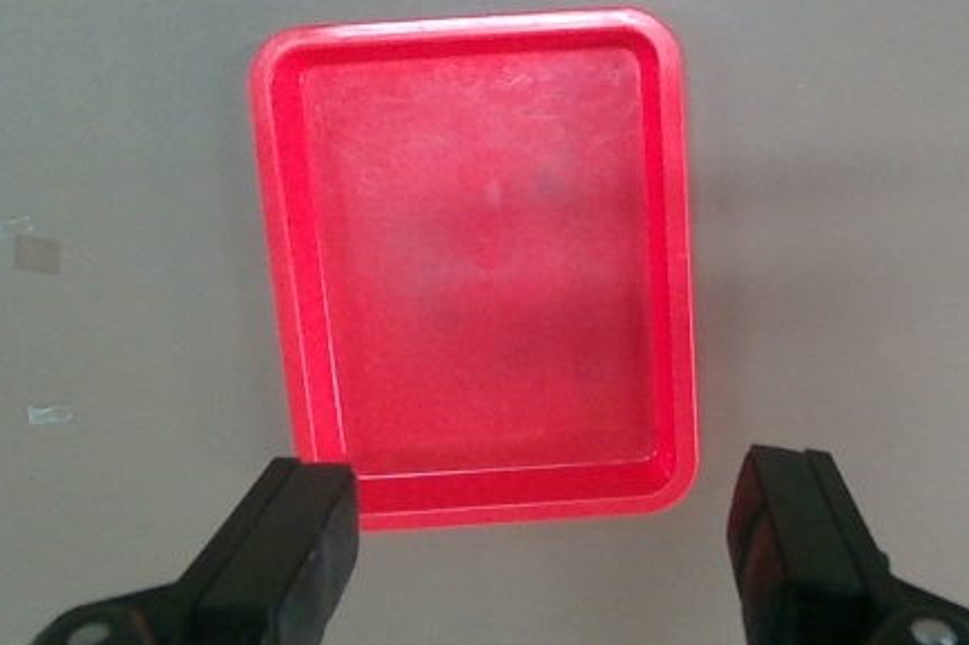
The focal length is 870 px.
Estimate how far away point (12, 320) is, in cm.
57.7
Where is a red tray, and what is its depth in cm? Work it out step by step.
Location: (474, 177)
Opposite edges: (462, 17), (493, 521)
Span in the image = sqrt((493 - 462)**2 + (521 - 17)**2) = 505 px
True span ~ 33.3 cm
Depth = focal length * true span / span in the image = 870 * 33.3 / 505 = 57.4 cm
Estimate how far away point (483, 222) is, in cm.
57.2
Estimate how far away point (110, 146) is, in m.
0.558
